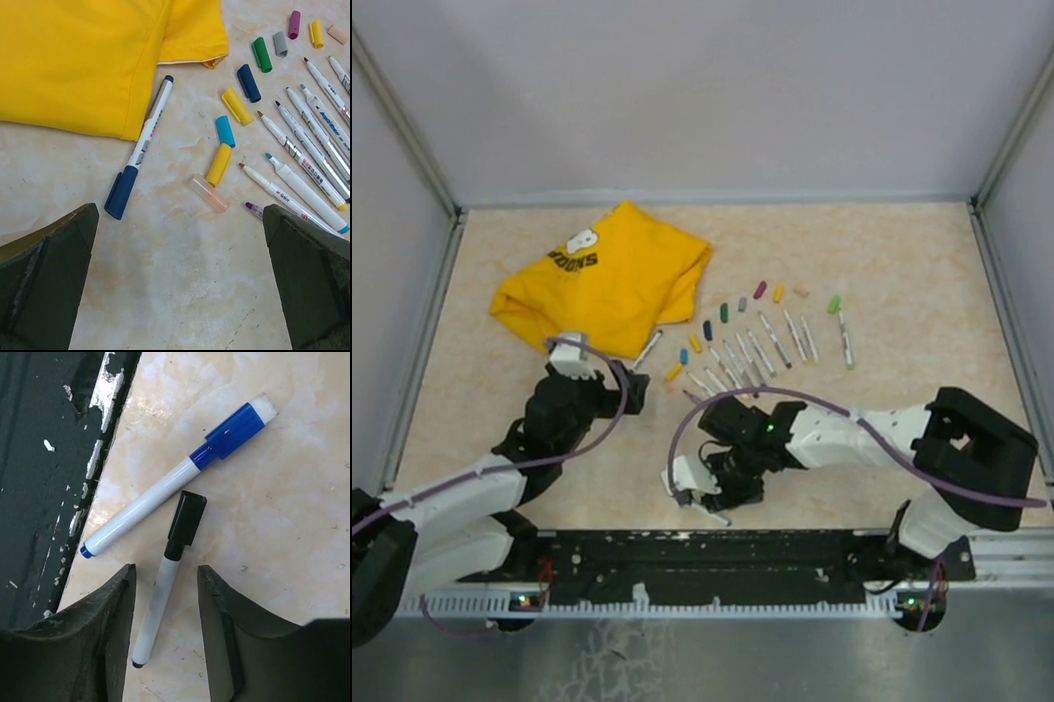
How far does the arm still need to advance before the fingertips are even with the uncapped pens @ (311,149) (cm)? Number only.
13.5
Identify whether the uncapped pens @ (311,149) is left or right of the gripper in the image.
right
